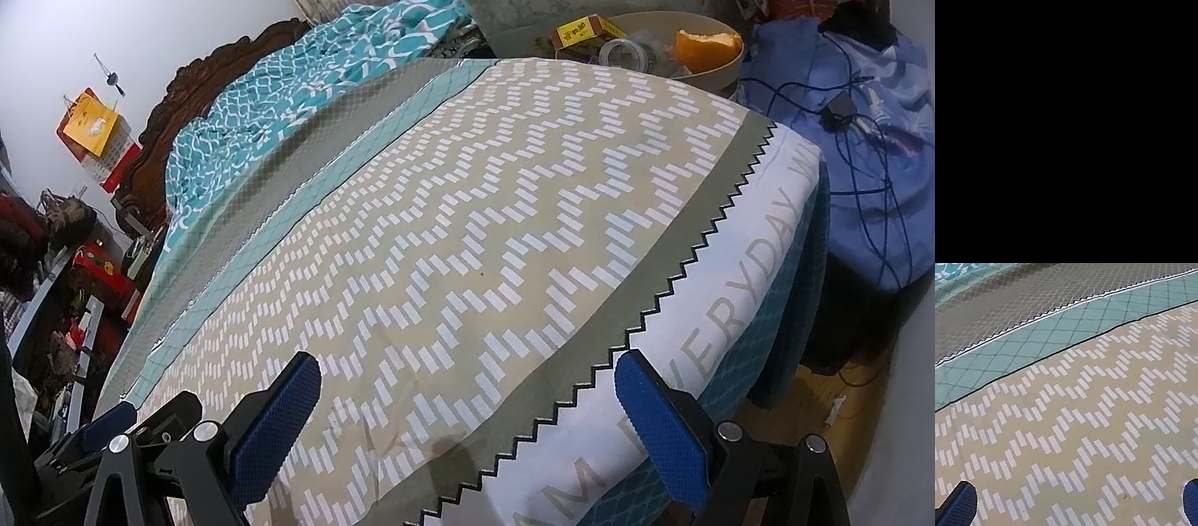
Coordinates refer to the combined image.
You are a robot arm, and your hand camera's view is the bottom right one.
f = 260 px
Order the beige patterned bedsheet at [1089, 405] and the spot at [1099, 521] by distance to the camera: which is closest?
spot at [1099, 521]
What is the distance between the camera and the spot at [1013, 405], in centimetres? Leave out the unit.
22.4
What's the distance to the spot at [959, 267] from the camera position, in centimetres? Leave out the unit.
73.2
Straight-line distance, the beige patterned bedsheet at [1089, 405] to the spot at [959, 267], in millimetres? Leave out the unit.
775
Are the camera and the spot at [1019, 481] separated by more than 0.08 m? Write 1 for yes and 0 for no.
1
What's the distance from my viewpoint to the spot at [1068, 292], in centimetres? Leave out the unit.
37.2
